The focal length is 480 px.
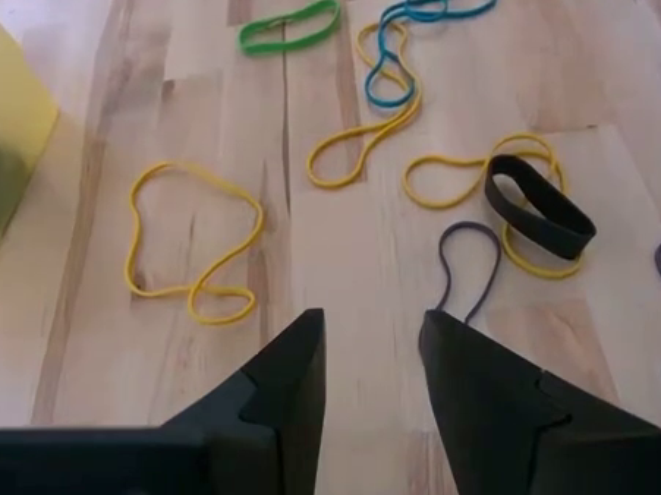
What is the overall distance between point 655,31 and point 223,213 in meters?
0.266

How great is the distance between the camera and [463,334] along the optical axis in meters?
0.090

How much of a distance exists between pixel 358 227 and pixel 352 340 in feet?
0.194

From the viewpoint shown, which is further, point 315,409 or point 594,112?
point 594,112

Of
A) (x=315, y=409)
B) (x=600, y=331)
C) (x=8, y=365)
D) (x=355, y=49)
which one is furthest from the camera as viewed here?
(x=355, y=49)

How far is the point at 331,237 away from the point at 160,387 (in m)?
0.109

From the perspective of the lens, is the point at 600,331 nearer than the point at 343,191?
Yes

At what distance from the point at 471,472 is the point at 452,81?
24.5 cm

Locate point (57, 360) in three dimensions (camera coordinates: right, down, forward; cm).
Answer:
(-13.8, 5.7, 23.9)

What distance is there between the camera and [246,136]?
0.941ft

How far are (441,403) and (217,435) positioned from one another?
0.065 meters

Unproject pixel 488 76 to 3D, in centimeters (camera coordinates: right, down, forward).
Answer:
(9.2, -9.9, 27.4)

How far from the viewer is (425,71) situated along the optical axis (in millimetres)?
285

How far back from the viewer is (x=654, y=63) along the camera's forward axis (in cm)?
25.7

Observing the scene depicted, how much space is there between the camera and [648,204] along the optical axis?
0.220m

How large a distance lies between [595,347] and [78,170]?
303 millimetres

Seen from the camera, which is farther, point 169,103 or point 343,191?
point 169,103

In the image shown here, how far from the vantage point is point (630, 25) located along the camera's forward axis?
0.272m

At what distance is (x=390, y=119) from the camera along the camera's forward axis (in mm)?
270

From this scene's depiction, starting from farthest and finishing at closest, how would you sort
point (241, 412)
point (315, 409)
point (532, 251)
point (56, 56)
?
point (56, 56)
point (532, 251)
point (315, 409)
point (241, 412)

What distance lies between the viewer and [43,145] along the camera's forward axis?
31.4 centimetres

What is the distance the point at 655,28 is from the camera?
0.881 ft

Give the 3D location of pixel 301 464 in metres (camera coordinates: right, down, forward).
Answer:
(-0.005, 0.034, 0.073)
